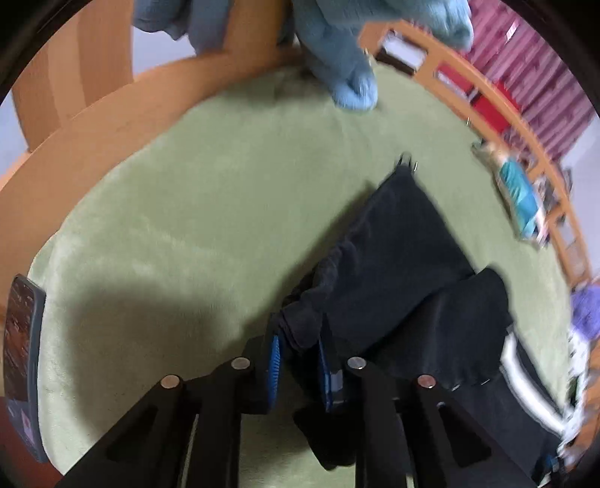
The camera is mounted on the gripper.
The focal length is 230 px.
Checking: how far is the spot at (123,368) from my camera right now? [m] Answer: 0.095 meters
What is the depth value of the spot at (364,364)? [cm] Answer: 7.8 centimeters
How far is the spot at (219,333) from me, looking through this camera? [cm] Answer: 12.5 centimeters
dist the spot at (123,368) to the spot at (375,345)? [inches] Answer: 6.7 inches
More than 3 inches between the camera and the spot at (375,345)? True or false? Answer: true
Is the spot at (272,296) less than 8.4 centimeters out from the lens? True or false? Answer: false
